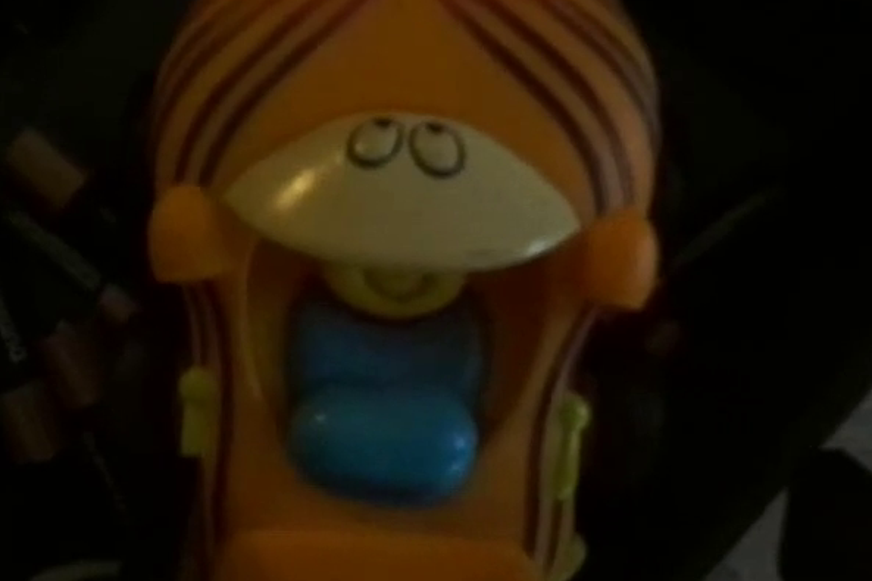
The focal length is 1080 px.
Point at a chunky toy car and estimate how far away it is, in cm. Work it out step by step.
Position in the image: (408, 102)
Endpoints: (186, 294), (647, 294)
Apparent size = 647 − 186 = 461 px
Physical size ≈ 6.9 cm
Distance = focal length × physical size ÷ apparent size = 1080 × 6.9 ÷ 461 = 16.2 cm
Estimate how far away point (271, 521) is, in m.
0.161
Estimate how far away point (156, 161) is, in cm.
16.5
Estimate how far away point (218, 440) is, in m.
0.168
